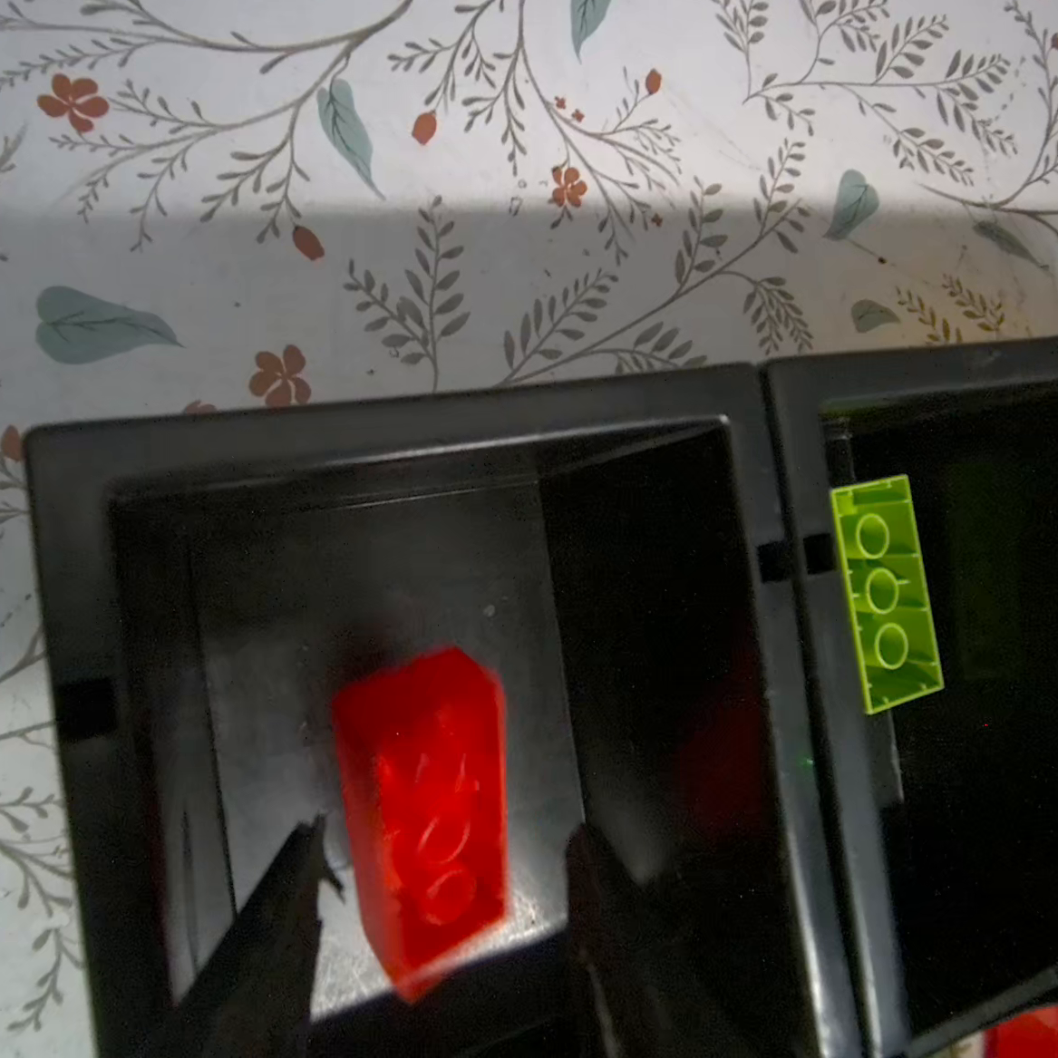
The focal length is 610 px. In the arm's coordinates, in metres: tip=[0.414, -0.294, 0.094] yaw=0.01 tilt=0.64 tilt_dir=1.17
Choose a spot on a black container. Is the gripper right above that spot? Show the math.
Black container: pixel (1042, 867)
Going straight down, the gripper lands at: (361, 744)
Error right in the image ≈ 0.183 m
Error up in the image ≈ -0.034 m
Image right, in the arm's axes = (cos(yaw), sin(yaw)) = (cos(0.01), sin(0.01)) = (1.000, 0.010)
Image up, in the arm's axes = (-sin(yaw), cos(yaw)) = (-0.010, 1.000)
Move = error right * image right + error up * image up = 0.183 * (1.000, 0.010) + (-0.034) * (-0.010, 1.000) = (0.183, -0.032) m
New position = tip + move = (0.414, -0.294) + (0.183, -0.032) = (0.597, -0.326) m
Length of the move = sqrt(0.183^2 + (-0.032)^2) = 0.186 m
Lined up (within 0.02 m)? 0.186 >= 0.02, so no
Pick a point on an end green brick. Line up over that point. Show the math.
End green brick: pixel (872, 508)
Going straight down, the gripper lands at: (361, 744)
Error right in the image ≈ 0.153 m
Error up in the image ≈ 0.061 m
Image right, in the arm's axes = (cos(yaw), sin(yaw)) = (cos(0.01), sin(0.01)) = (1.000, 0.010)
Image up, in the arm's axes = (-sin(yaw), cos(yaw)) = (-0.010, 1.000)
Move = error right * image right + error up * image up = 0.153 * (1.000, 0.010) + 0.061 * (-0.010, 1.000) = (0.152, 0.063) m
New position = tip + move = (0.414, -0.294) + (0.152, 0.063) = (0.566, -0.231) m
Length of the move = sqrt(0.152^2 + 0.063^2) = 0.165 m
Lined up to begin with (within 0.02 m)? 0.165 >= 0.02, so no
